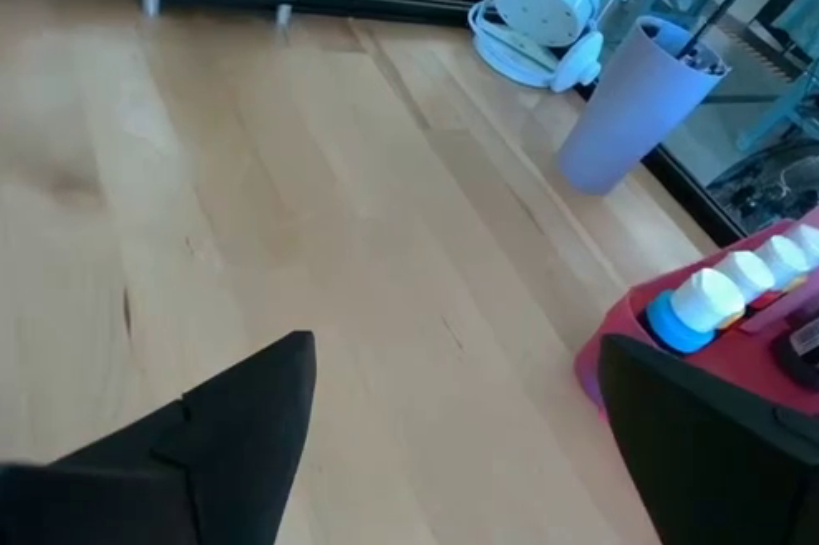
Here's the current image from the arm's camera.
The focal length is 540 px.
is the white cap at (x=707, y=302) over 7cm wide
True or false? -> false
